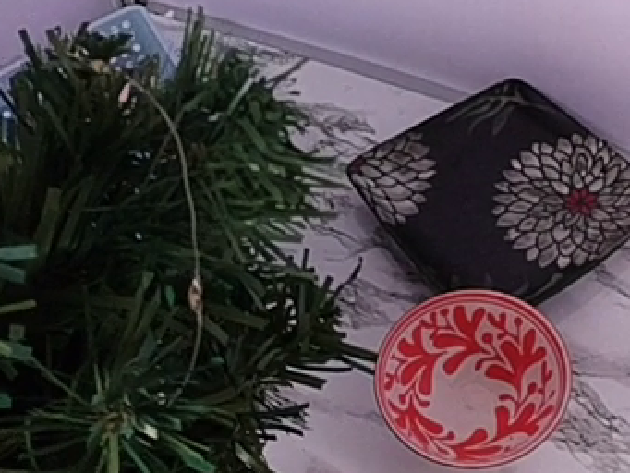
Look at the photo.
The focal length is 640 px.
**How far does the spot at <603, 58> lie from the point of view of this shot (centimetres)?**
47.2 centimetres

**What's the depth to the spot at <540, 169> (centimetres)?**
49.8 centimetres

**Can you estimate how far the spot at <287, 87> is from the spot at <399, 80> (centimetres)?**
11.4 centimetres

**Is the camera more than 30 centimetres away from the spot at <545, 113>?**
Yes

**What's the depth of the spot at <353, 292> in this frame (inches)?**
18.5 inches

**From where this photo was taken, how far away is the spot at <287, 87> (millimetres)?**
631 millimetres

